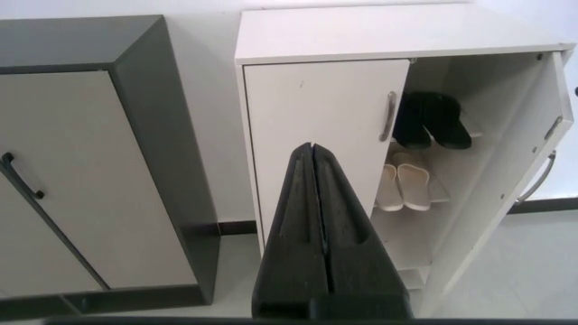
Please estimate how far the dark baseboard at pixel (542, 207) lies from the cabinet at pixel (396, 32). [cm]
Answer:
104.9
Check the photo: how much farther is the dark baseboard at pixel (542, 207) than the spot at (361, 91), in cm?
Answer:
64.0
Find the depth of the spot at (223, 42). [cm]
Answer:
64.8
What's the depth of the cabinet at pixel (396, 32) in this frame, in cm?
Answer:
47.7
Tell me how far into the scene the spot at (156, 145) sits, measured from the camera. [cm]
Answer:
53.8
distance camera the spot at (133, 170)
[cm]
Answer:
52.2
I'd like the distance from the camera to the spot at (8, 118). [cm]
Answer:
43.7
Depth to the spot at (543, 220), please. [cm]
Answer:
106.2
